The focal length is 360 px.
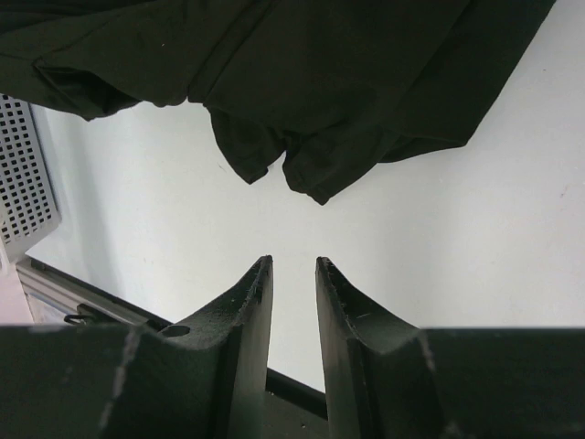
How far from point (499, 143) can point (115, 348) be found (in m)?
0.28

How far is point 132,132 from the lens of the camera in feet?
1.39

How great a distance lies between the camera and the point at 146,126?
40.9 centimetres

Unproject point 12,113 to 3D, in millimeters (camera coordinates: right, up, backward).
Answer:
(-383, 146, -476)

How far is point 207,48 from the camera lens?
26.1 centimetres

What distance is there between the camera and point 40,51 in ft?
0.87

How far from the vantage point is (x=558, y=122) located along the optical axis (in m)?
0.23

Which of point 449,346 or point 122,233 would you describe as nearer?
point 449,346

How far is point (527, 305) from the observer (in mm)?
282

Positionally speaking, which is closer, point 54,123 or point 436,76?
point 436,76

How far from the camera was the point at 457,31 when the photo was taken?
0.20 m

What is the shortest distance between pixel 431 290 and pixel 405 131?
0.15 meters

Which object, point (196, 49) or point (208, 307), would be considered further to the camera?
point (196, 49)

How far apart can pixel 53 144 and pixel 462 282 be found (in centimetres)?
56.2

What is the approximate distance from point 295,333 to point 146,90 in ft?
0.97

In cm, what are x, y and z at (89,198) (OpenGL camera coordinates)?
(-30.4, 3.5, -51.9)

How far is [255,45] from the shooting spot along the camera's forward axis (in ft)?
0.81

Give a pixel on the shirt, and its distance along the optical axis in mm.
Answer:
[302, 73], 238 mm
